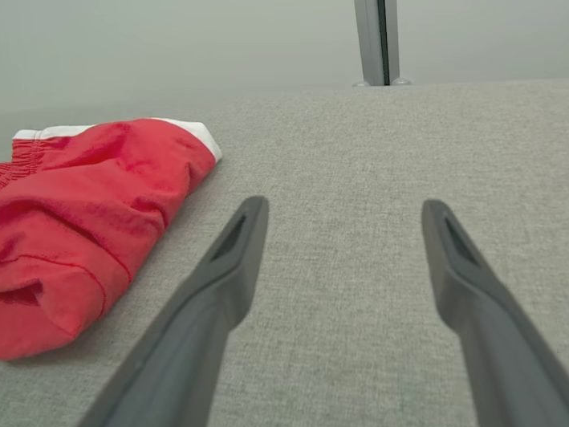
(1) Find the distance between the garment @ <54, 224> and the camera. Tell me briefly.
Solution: 0.209m, roughly.
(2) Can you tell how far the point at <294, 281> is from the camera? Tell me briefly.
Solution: Maybe 0.201m.
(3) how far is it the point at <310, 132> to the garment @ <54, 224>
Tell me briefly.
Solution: Approximately 0.183m.
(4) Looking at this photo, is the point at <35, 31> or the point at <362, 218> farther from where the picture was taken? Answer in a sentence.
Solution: The farther one is the point at <35, 31>.
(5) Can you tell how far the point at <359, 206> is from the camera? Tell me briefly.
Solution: 0.230m from the camera.
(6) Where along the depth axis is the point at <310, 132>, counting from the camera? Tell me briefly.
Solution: About 0.316m.
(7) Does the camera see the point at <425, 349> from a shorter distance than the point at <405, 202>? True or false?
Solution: true
